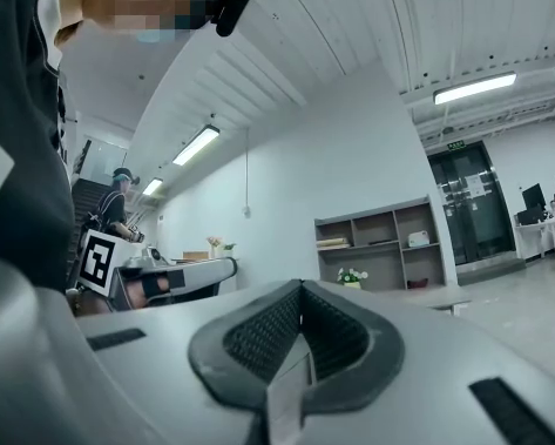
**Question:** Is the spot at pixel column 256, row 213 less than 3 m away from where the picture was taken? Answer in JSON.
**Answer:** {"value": true}

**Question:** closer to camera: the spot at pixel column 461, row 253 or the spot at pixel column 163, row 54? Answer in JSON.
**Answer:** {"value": "spot at pixel column 163, row 54"}

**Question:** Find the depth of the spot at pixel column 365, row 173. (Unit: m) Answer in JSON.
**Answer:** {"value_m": 1.3}

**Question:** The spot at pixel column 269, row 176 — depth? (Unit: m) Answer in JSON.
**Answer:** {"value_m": 2.0}

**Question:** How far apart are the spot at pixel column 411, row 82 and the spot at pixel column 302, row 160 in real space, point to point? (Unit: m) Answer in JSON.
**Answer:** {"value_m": 1.8}

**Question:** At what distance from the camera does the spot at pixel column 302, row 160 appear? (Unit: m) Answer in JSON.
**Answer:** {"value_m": 1.7}

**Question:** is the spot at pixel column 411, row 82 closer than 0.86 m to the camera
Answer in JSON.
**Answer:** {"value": false}

